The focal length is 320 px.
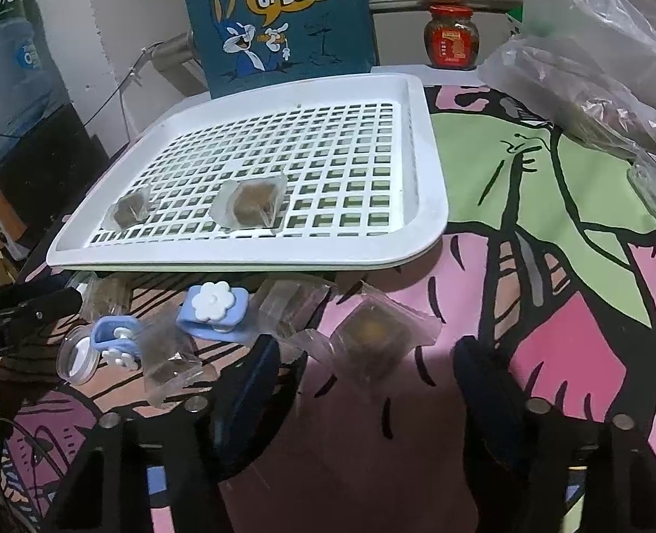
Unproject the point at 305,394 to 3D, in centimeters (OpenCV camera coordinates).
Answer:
(-1.1, 5.5, 13.1)

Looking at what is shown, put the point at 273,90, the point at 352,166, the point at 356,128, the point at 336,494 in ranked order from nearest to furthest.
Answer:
1. the point at 336,494
2. the point at 352,166
3. the point at 356,128
4. the point at 273,90

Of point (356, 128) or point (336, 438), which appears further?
point (356, 128)

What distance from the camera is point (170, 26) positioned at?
0.500 metres

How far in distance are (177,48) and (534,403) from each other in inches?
28.06

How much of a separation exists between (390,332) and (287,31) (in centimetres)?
44.5

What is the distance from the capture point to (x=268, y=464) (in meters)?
0.113

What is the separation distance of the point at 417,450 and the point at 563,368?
7.3 centimetres

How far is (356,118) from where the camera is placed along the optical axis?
0.904 ft

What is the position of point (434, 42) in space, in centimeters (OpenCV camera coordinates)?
(14.8, -33.2, 36.9)

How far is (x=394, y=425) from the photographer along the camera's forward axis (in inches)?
4.48

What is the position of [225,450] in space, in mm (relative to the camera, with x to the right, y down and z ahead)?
(-26, 44, 66)

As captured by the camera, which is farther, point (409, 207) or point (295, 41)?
point (295, 41)

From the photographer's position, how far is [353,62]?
0.385 m

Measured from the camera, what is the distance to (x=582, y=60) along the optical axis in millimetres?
185

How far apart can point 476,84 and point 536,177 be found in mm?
244

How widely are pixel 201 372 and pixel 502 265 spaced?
160 mm

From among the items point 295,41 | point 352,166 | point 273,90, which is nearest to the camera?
point 352,166

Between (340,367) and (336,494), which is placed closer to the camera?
(336,494)

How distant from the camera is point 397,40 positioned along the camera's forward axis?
1.426 ft

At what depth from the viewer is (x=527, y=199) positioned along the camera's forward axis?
178 millimetres

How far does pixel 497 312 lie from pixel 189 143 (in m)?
0.348

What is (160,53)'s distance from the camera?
1.577 ft
